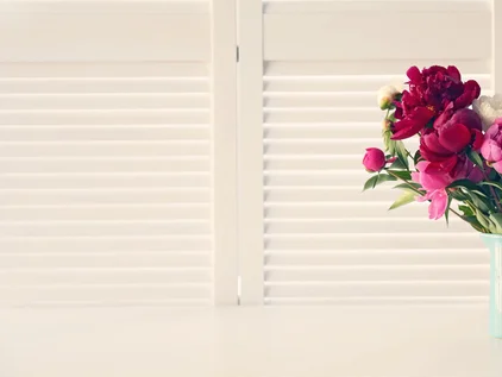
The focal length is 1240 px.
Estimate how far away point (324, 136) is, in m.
2.335
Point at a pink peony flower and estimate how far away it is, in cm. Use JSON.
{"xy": [441, 181], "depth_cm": 183.3}
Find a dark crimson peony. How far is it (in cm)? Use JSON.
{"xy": [431, 98], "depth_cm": 182.0}
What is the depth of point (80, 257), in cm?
231.3
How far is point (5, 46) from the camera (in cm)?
230.6
